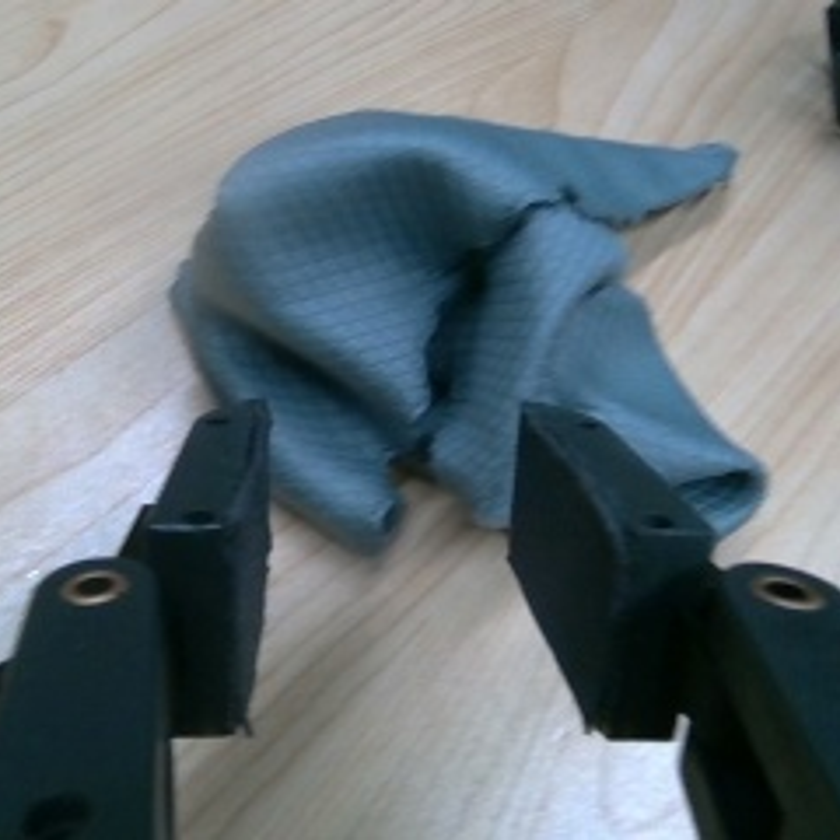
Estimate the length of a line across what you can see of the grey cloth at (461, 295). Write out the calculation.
Physical size ~ 7.4 cm
Edges: (451, 122), (475, 516)
Size in pixels = sqrt((475 - 451)**2 + (516 - 122)**2) = 395 px
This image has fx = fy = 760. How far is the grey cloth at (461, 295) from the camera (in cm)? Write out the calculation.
Distance from the camera = focal length * physical size / size in pixels = 760 * 7.4 / 395 = 14.2 cm
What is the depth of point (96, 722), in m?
0.056
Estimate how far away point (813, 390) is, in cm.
17.9
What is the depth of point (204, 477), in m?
0.084
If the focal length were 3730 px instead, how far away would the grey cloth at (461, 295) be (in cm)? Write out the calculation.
Distance from the camera = focal length * physical size / size in pixels = 3730 * 7.4 / 395 = 69.9 cm
